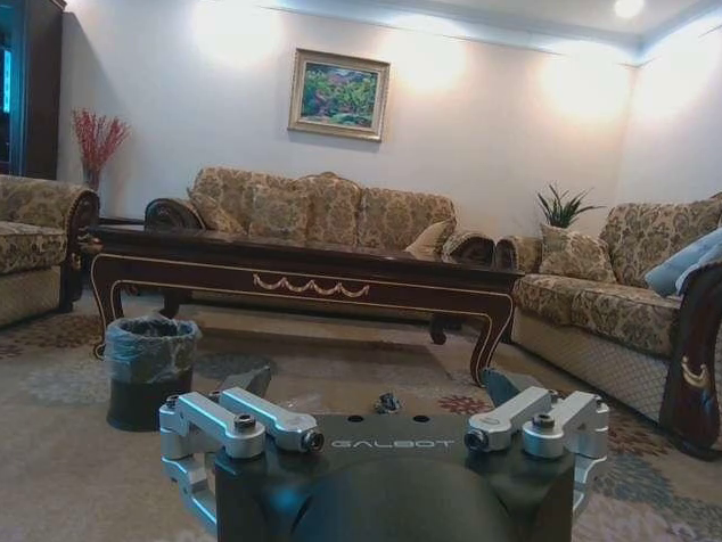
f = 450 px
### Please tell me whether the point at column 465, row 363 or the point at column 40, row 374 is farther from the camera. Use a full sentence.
Between the point at column 465, row 363 and the point at column 40, row 374, the greater distance from the camera belongs to the point at column 465, row 363.

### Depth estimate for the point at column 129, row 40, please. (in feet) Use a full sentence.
The picture puts the point at column 129, row 40 at a depth of 11.6 feet.

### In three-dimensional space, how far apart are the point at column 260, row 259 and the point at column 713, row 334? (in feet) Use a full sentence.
Measured point to point, the point at column 260, row 259 and the point at column 713, row 334 are 5.1 feet apart.

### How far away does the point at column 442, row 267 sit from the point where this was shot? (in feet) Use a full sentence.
The point at column 442, row 267 sits 5.9 feet from the camera.

